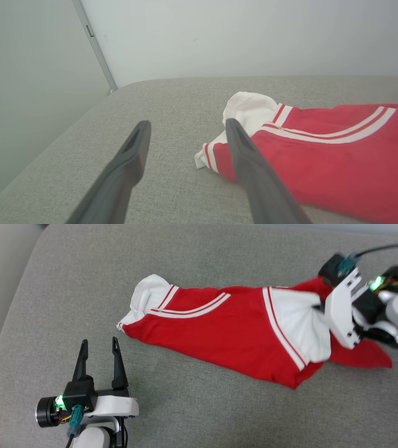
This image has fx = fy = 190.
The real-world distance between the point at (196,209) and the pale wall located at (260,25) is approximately 478 mm.
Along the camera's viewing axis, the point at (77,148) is 283 mm out.
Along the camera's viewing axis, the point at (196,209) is 176 mm out.
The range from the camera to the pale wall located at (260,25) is 494 mm.
